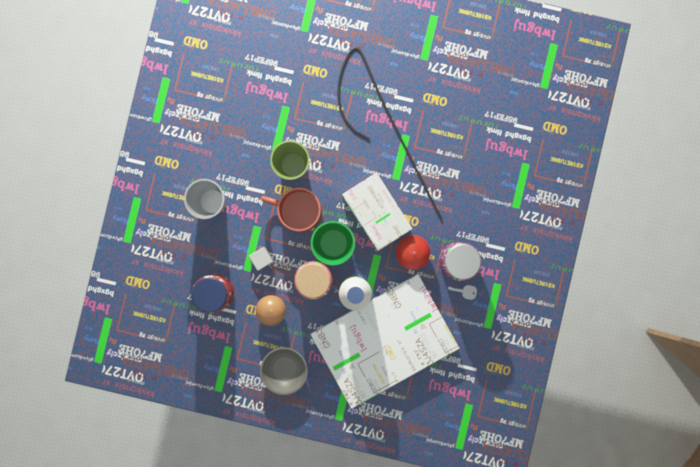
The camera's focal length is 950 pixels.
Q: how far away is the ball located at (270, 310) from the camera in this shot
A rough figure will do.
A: 1.7 m.
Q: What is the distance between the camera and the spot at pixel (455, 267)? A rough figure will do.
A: 1.7 m.
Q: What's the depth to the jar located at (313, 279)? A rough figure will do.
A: 1.7 m.
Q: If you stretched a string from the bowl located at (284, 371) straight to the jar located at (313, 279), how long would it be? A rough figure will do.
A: 0.2 m.
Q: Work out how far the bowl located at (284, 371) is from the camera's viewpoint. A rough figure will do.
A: 1.8 m.
